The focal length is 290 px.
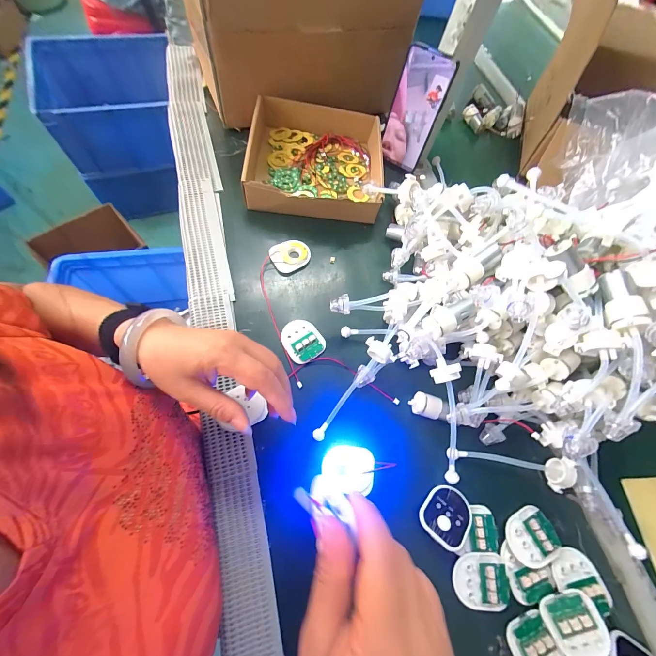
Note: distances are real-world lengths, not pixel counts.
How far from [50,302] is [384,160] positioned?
21.56 inches

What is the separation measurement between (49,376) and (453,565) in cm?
41.0

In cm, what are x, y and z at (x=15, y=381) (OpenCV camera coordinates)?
(-20.7, 3.5, 19.3)

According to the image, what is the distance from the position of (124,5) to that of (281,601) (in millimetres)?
1798

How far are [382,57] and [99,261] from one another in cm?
76.4

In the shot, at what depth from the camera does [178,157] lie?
1.578 feet

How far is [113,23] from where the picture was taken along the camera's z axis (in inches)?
44.48

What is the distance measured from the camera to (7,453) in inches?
6.72

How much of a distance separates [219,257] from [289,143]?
0.259 m

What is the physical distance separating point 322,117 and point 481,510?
635 mm

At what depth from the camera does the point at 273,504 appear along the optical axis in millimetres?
318

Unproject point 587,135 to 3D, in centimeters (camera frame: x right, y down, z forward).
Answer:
(40.0, -29.7, 44.9)

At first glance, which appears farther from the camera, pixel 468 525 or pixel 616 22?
pixel 616 22

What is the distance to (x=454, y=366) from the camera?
31.3 cm

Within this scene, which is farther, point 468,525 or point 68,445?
point 468,525

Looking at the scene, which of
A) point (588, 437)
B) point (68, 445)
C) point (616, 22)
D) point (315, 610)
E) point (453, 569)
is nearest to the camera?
point (315, 610)

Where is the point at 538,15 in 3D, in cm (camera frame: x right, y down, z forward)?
(75.6, -112.1, 104.5)

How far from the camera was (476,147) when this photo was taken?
685 millimetres

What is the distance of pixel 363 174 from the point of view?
522 millimetres

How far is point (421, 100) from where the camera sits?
1.500 ft

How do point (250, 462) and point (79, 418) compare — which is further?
point (250, 462)

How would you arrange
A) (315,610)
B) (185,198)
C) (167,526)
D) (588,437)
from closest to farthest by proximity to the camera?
1. (315,610)
2. (167,526)
3. (588,437)
4. (185,198)

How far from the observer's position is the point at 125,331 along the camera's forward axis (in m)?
0.255
